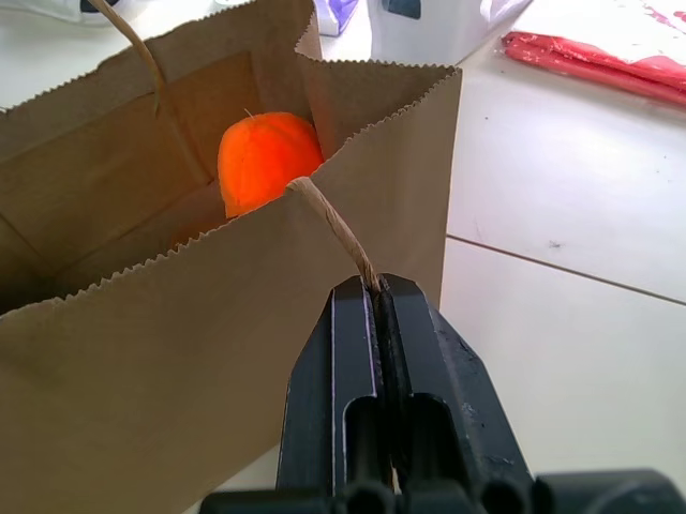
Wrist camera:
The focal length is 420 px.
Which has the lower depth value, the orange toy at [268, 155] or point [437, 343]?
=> point [437, 343]
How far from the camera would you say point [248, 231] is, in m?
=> 0.094
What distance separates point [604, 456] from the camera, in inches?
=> 7.5
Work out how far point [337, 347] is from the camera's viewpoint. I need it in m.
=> 0.070
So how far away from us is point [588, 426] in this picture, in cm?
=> 19.7
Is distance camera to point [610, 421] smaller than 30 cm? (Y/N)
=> Y.
